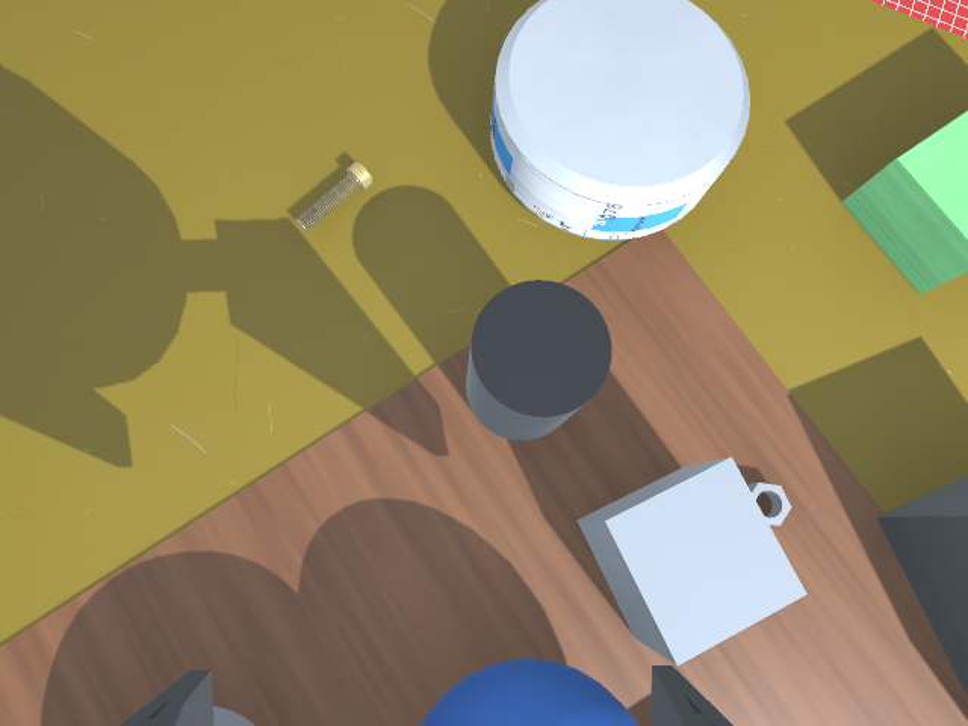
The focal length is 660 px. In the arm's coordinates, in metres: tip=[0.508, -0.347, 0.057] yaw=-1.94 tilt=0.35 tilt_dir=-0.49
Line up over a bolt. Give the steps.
Bolt: pixel (336, 195)
Going straight down, the gripper lands at: (437, 638)
Gap right in the picture ≈ -0.036 m
Gap up in the picture ≈ 0.147 m
Picture right, in the arm's axes = (cos(yaw), sin(yaw)) = (cos(-1.94), sin(-1.94)) = (-0.361, -0.933)
Picture up, in the arm's axes = (-sin(yaw), cos(yaw)) = (0.933, -0.361)
Move = gap right * picture right + gap up * picture up = -0.036 * (-0.361, -0.933) + 0.147 * (0.933, -0.361) = (0.150, -0.019) m
Goal = tip + move = (0.508, -0.347) + (0.150, -0.019) = (0.658, -0.366) m
Distance to move = sqrt(0.150^2 + (-0.019)^2) = 0.151 m
Already lined up (within 0.02 m)? 0.151 >= 0.02, so no
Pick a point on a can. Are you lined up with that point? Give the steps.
Can: pixel (616, 112)
Going straight down, the gripper lands at: (437, 638)
Gap right in the picture ≈ 0.056 m
Gap up in the picture ≈ 0.162 m
Picture right, in the arm's axes = (cos(yaw), sin(yaw)) = (cos(-1.94), sin(-1.94)) = (-0.361, -0.933)
Picture up, in the arm's axes = (-sin(yaw), cos(yaw)) = (0.933, -0.361)
Move = gap right * picture right + gap up * picture up = 0.056 * (-0.361, -0.933) + 0.162 * (0.933, -0.361) = (0.131, -0.111) m
Goal = tip + move = (0.508, -0.347) + (0.131, -0.111) = (0.639, -0.458) m
Distance to move = sqrt(0.131^2 + (-0.111)^2) = 0.172 m
Lined up (within 0.02 m)? 0.172 >= 0.02, so no
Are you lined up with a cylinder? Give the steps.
Cylinder: pixel (536, 359)
Going straight down, the gripper lands at: (437, 638)
Gap right in the picture ≈ 0.026 m
Gap up in the picture ≈ 0.077 m
Picture right, in the arm's axes = (cos(yaw), sin(yaw)) = (cos(-1.94), sin(-1.94)) = (-0.361, -0.933)
Picture up, in the arm's axes = (-sin(yaw), cos(yaw)) = (0.933, -0.361)
Move = gap right * picture right + gap up * picture up = 0.026 * (-0.361, -0.933) + 0.077 * (0.933, -0.361) = (0.062, -0.052) m
Goal = tip + move = (0.508, -0.347) + (0.062, -0.052) = (0.570, -0.399) m
Distance to move = sqrt(0.062^2 + (-0.052)^2) = 0.081 m
Lined up (within 0.02 m)? 0.081 >= 0.02, so no
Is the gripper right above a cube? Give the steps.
Cube: pixel (691, 560)
Going straight down, the gripper lands at: (437, 638)
Gap right in the picture ≈ 0.068 m
Gap up in the picture ≈ 0.025 m
Picture right, in the arm's axes = (cos(yaw), sin(yaw)) = (cos(-1.94), sin(-1.94)) = (-0.361, -0.933)
Picture up, in the arm's axes = (-sin(yaw), cos(yaw)) = (0.933, -0.361)
Move = gap right * picture right + gap up * picture up = 0.068 * (-0.361, -0.933) + 0.025 * (0.933, -0.361) = (-0.001, -0.072) m
Goal = tip + move = (0.508, -0.347) + (-0.001, -0.072) = (0.507, -0.419) m
Distance to move = sqrt((-0.001)^2 + (-0.072)^2) = 0.072 m
Lined up (within 0.02 m)? 0.072 >= 0.02, so no
